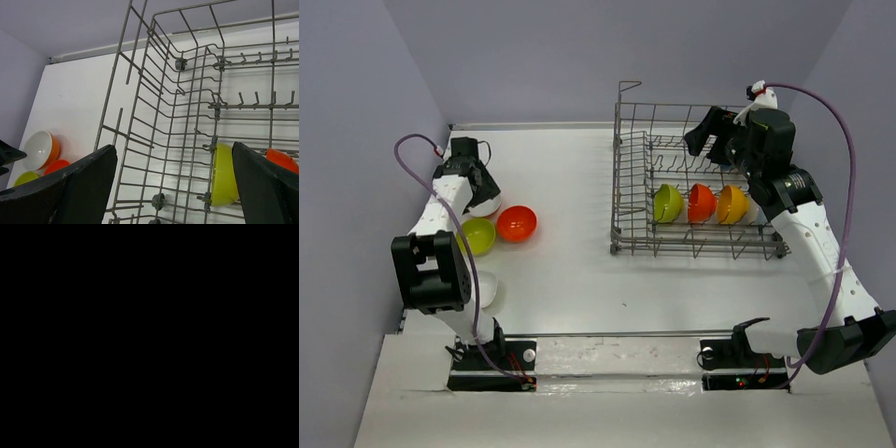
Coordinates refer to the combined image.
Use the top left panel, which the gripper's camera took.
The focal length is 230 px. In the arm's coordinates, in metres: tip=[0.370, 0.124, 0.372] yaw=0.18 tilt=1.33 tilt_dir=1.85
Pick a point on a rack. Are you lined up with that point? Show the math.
Rack: pixel (170, 128)
Spot straight below the gripper: (248, 196)
Gap right in the picture ≈ -0.154 m
Gap up in the picture ≈ 0.157 m
Picture right, in the arm's axes = (cos(yaw), sin(yaw)) = (cos(0.18), sin(0.18)) = (0.984, 0.179)
Picture up, in the arm's axes = (-sin(yaw), cos(yaw)) = (-0.179, 0.984)
Move = gap right × picture right + gap up × picture up = -0.154 × (0.984, 0.179) + 0.157 × (-0.179, 0.984) = (-0.180, 0.127) m
New position = tip + move = (0.370, 0.124) + (-0.180, 0.127) = (0.190, 0.251) m
Length of the move = √((-0.180)² + 0.127²) = 0.220 m
Lined up (within 0.02 m)? 0.220 ≥ 0.02, so no
